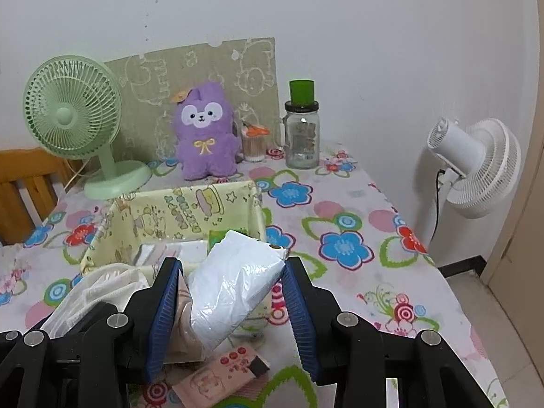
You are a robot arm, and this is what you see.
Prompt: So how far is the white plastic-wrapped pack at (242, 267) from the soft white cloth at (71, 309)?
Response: The distance of the white plastic-wrapped pack at (242, 267) from the soft white cloth at (71, 309) is about 8.0 cm.

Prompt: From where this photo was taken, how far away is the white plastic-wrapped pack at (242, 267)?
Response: The camera depth at the white plastic-wrapped pack at (242, 267) is 11.5 cm.

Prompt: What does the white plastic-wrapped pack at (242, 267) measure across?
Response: Edge to edge, the white plastic-wrapped pack at (242, 267) spans 3.0 cm.

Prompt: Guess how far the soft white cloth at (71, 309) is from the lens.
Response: The soft white cloth at (71, 309) sits 10.7 cm from the camera.

